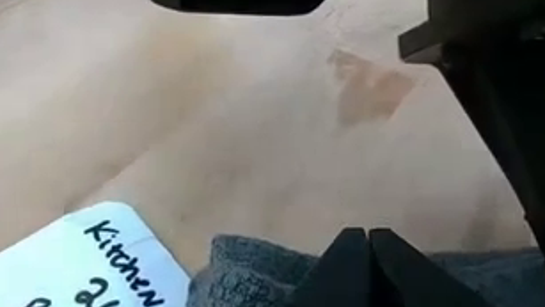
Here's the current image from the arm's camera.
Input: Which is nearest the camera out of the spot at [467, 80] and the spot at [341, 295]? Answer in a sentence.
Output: Between the spot at [467, 80] and the spot at [341, 295], the lens is nearest to the spot at [341, 295].
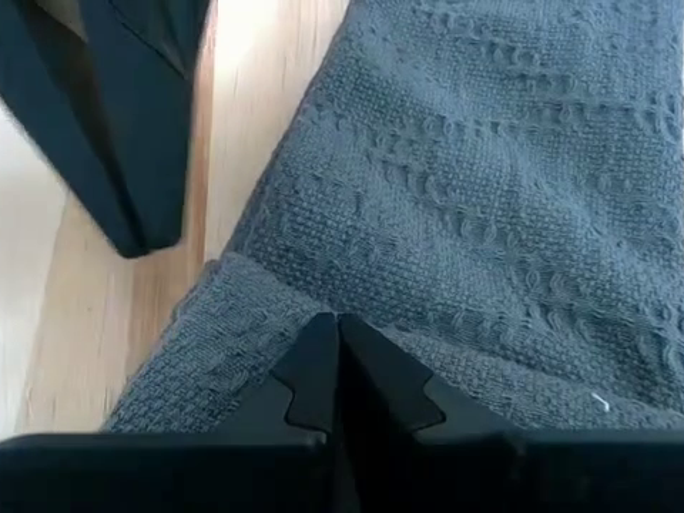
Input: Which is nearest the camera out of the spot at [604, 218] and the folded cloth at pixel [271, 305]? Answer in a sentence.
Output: Between the spot at [604, 218] and the folded cloth at pixel [271, 305], the lens is nearest to the folded cloth at pixel [271, 305].
